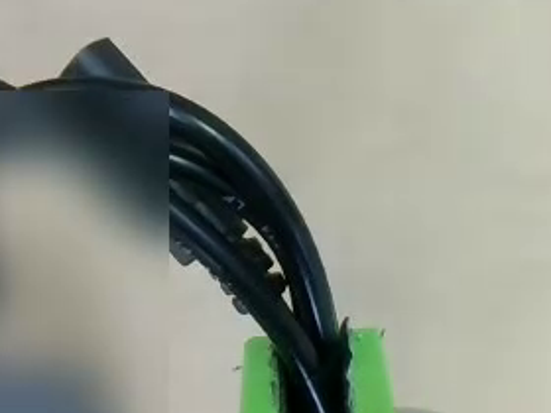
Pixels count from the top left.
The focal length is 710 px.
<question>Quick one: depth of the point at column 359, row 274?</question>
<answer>~326 mm</answer>
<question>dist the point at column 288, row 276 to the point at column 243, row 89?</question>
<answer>~169 mm</answer>
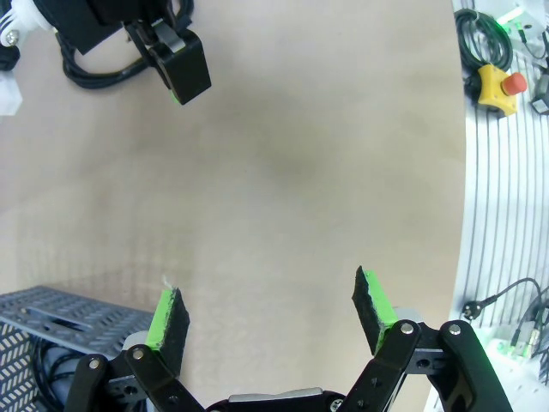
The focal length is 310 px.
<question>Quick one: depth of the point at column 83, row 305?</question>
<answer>~267 mm</answer>
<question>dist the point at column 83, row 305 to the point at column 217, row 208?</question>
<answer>~176 mm</answer>
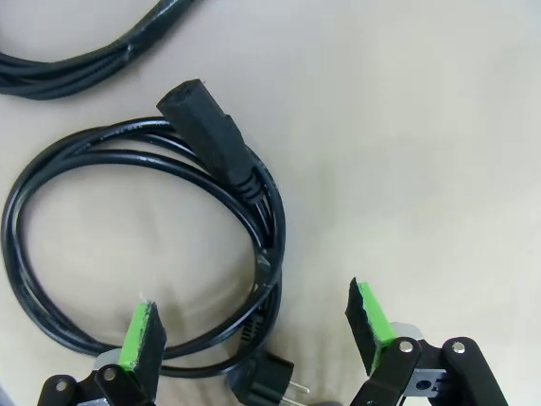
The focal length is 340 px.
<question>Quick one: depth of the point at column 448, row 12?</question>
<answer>~148 mm</answer>
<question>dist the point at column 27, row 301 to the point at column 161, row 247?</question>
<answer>~92 mm</answer>
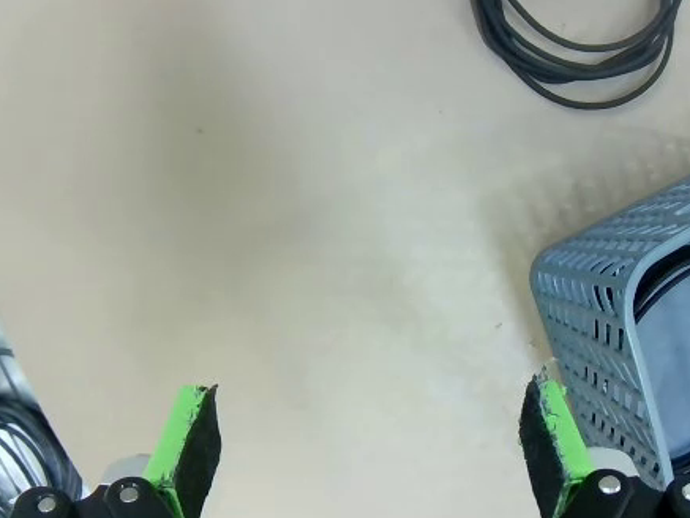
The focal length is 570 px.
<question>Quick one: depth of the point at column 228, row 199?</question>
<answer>~311 mm</answer>
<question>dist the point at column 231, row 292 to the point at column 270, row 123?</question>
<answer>~96 mm</answer>
